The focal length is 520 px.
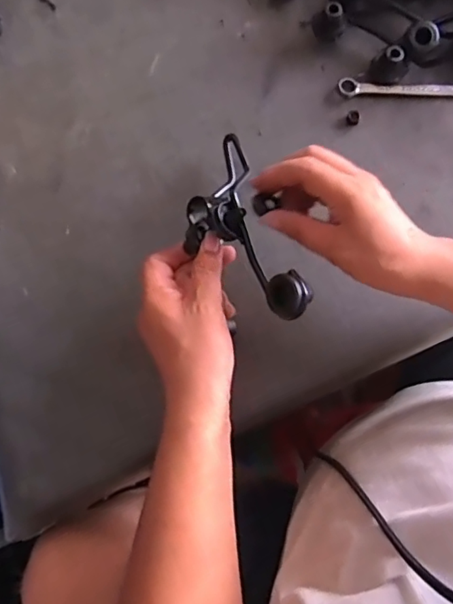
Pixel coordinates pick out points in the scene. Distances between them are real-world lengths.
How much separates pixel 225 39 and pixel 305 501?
452 mm

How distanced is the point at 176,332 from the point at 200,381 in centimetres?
4.1

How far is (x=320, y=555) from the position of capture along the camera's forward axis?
0.389 m

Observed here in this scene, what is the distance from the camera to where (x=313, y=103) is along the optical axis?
500mm

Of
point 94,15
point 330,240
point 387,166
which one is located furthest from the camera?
point 94,15

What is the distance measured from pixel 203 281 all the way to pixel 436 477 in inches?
8.51

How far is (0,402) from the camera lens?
1.657 feet

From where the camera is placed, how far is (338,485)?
1.392 feet

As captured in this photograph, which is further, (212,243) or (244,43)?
(244,43)

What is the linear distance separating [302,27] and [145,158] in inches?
8.47

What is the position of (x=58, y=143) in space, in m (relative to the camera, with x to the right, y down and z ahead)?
(-0.169, -0.163, 0.527)

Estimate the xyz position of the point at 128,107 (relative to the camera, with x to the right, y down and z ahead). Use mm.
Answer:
(-99, -202, 526)

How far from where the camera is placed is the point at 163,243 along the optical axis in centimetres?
50.9

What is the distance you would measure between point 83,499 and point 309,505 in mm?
212

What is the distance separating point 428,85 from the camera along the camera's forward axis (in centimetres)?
48.6

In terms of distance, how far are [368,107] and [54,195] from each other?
1.069ft

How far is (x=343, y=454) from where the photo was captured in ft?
1.484

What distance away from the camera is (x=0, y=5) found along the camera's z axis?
1.790 feet

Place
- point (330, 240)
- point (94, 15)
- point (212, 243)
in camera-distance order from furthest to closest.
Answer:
point (94, 15) → point (212, 243) → point (330, 240)

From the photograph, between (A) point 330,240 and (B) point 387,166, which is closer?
(A) point 330,240

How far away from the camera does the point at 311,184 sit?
36.7cm

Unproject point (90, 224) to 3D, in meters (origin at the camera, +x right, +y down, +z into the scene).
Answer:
(-0.131, -0.079, 0.516)
